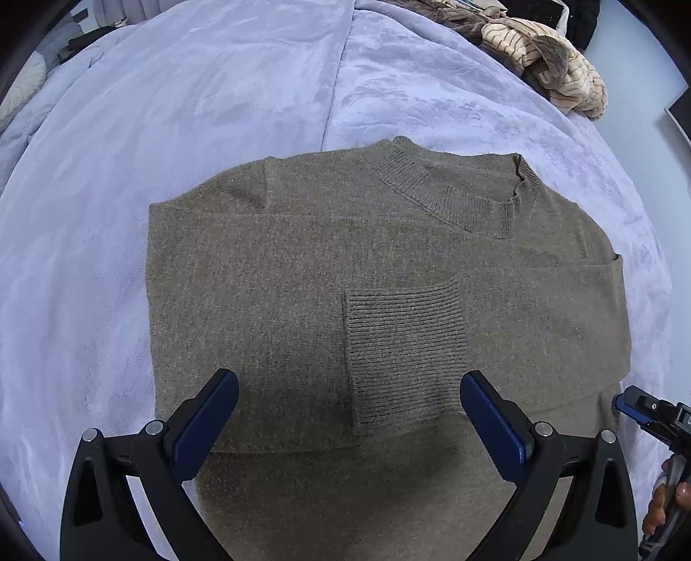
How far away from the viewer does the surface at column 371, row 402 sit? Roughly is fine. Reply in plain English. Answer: That's 125mm.
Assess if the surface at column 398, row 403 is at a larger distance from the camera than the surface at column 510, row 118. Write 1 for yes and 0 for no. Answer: 0
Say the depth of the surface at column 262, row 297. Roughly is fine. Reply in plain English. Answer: Estimated at 130mm.
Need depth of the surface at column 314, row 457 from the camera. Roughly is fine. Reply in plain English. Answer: I'd say 114mm.
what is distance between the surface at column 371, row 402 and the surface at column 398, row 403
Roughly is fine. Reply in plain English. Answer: The distance is about 15mm.
